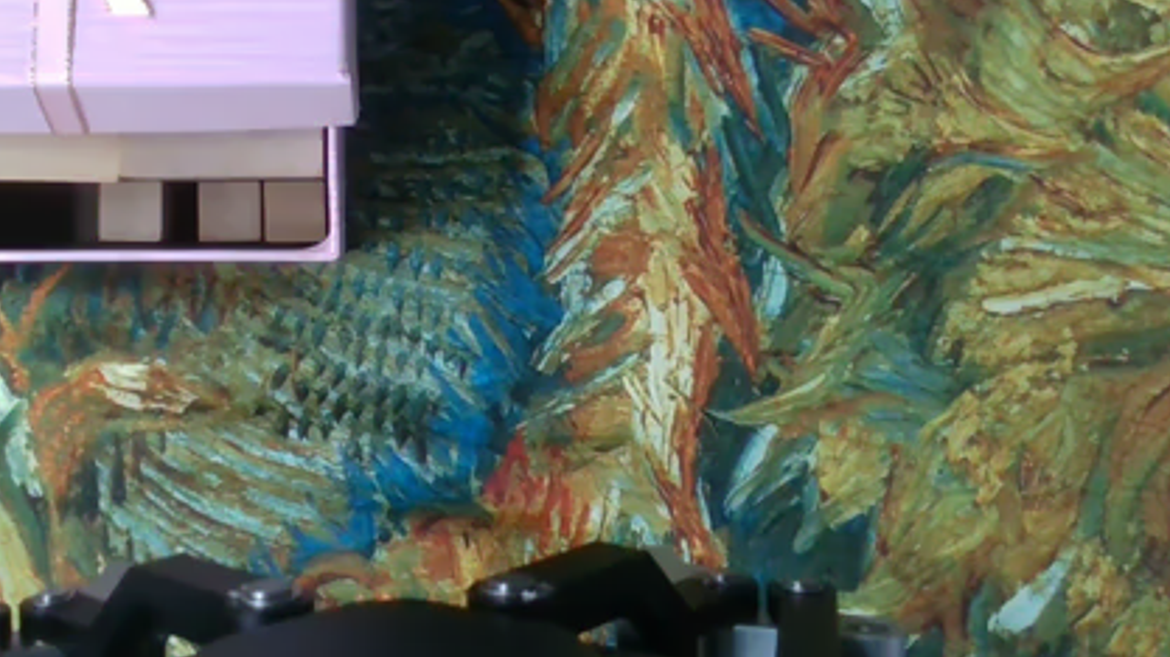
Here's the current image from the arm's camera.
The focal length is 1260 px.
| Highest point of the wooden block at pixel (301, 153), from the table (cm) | 5.7 |
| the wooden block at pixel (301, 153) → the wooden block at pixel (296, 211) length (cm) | 3.3 |
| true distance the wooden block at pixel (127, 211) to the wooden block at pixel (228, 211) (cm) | 3.1 |
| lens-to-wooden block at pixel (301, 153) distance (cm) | 36.4 |
